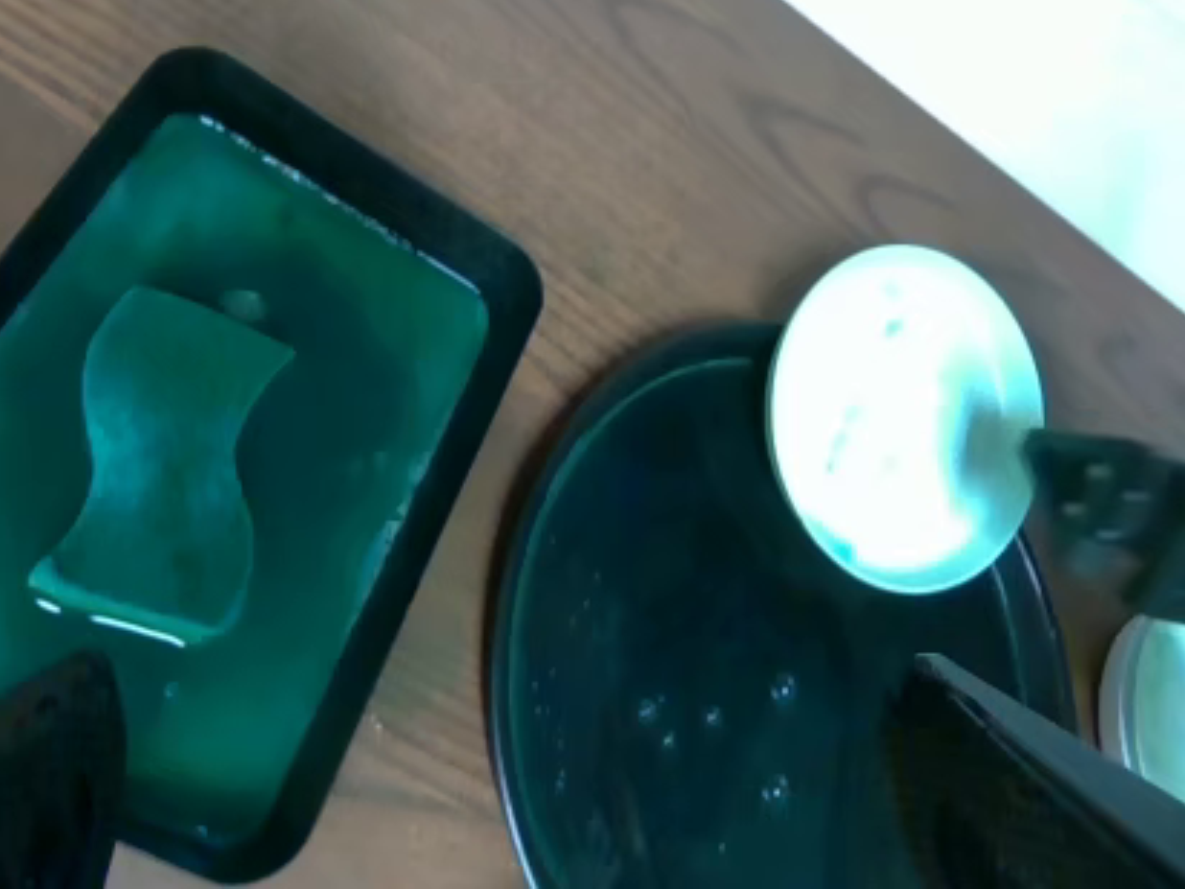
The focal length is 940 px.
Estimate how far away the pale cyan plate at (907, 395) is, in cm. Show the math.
Physical span ≈ 18.7 cm
Edge pixels: (906, 245), (906, 591)
Apparent span = 591 − 245 = 346 px
Distance = focal length × physical span ÷ apparent span = 940 × 18.7 ÷ 346 = 50.8 cm
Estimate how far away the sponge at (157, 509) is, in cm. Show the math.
Physical span ≈ 12.5 cm
Edge pixels: (126, 631), (209, 308)
Apparent span = √((209 − 126)² + (631 − 308)²) = 333 px
Distance = focal length × physical span ÷ apparent span = 940 × 12.5 ÷ 333 = 35.3 cm
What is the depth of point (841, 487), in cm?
49.1
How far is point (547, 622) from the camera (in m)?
0.400
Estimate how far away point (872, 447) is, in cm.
50.8
